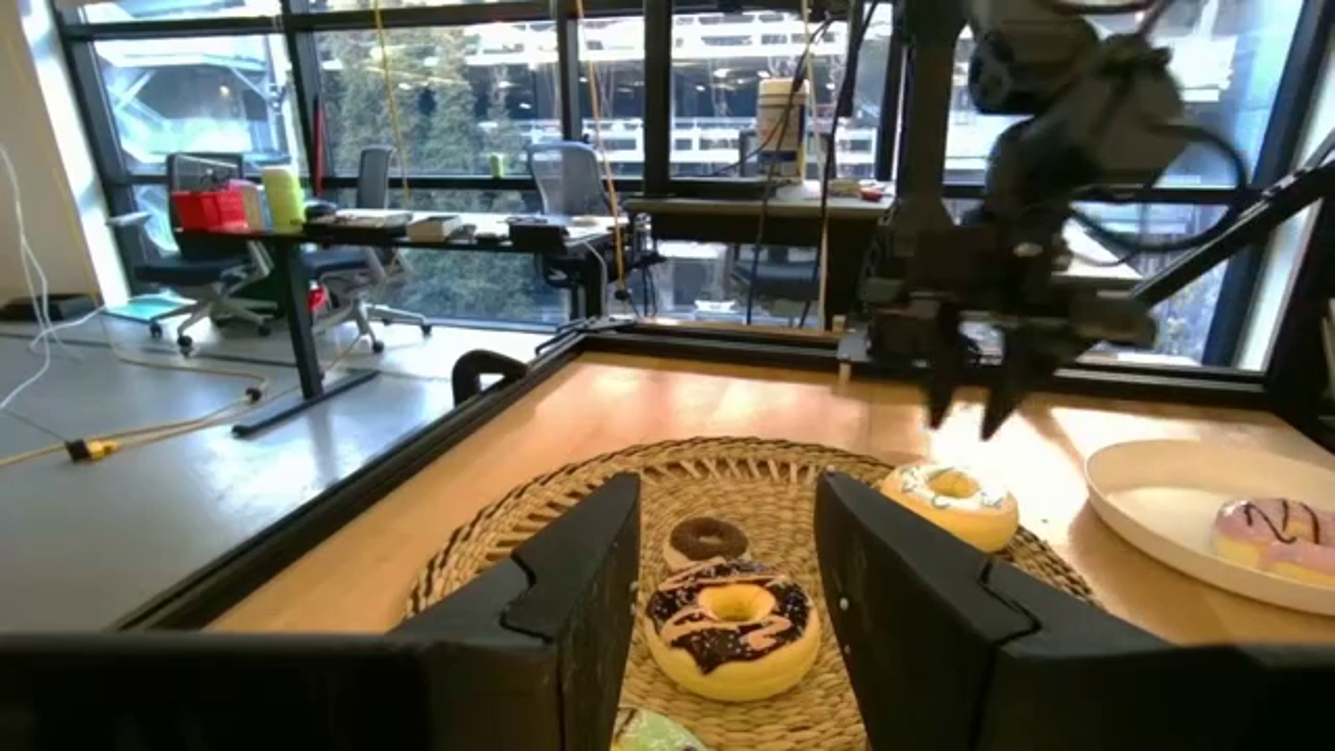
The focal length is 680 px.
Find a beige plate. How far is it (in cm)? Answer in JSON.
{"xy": [1160, 480], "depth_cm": 50.6}
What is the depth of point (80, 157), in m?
4.370
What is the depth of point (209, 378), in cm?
337.0
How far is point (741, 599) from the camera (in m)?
0.349
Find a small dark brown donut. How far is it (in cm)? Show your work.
Position in the image: (706, 539)
Endpoints: (670, 539), (745, 539)
Size in pixels = 745 - 670 = 75 px
Actual size ~ 4.8 cm
Depth = focal length * actual size / size in pixels = 680 * 4.8 / 75 = 43.5 cm
